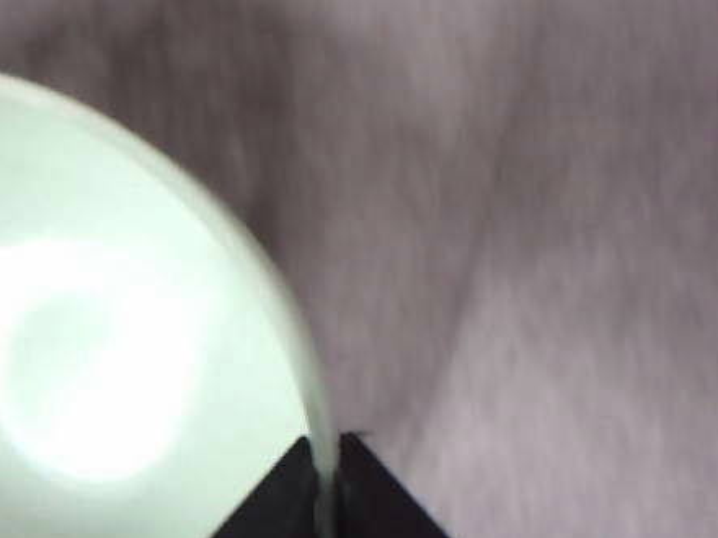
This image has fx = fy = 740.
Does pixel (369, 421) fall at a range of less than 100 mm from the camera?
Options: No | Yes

No

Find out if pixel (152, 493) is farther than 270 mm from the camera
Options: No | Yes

No

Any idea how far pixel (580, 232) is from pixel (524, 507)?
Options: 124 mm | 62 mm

62 mm

